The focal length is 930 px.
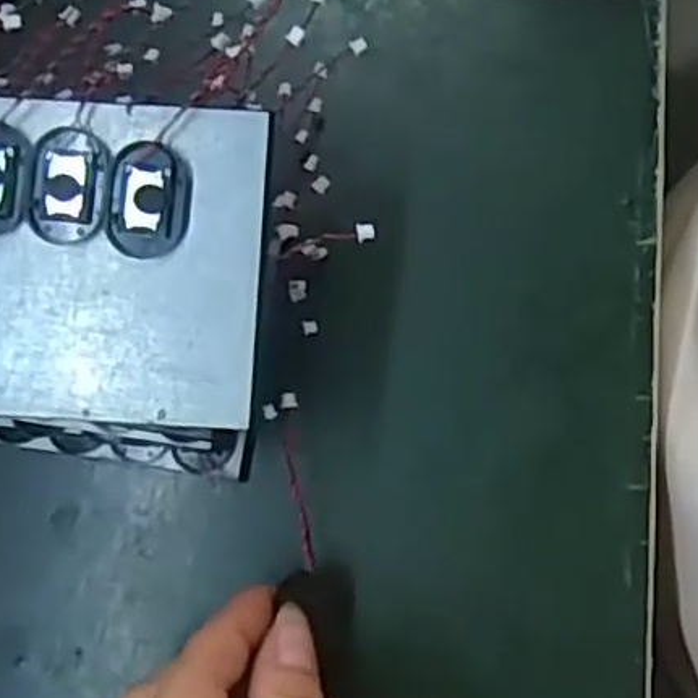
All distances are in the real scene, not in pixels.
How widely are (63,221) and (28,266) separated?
1.5 centimetres

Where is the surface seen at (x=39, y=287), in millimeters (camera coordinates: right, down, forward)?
(-77, -16, 237)

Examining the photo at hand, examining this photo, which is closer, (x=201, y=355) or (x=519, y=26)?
(x=201, y=355)

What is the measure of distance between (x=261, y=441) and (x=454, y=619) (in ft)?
0.274

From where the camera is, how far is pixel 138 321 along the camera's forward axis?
0.236 metres

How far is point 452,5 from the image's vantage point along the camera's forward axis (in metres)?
0.315

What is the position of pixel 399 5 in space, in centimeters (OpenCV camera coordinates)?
(1.8, -12.2, 31.7)

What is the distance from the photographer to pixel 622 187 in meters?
0.308

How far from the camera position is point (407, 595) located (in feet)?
1.021

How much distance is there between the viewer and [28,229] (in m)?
0.234

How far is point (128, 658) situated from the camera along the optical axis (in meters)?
0.306

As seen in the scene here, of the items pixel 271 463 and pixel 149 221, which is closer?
pixel 149 221

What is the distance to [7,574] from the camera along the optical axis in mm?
315

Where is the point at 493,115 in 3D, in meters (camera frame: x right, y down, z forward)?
(0.051, -0.082, 0.317)

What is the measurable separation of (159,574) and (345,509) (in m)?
0.061

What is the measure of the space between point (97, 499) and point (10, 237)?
0.107 meters

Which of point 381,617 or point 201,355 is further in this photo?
point 381,617

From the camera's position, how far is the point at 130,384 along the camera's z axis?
0.780 feet

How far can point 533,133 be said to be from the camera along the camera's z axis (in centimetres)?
31.6

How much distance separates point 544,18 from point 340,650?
0.731 ft

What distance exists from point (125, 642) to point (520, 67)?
228mm
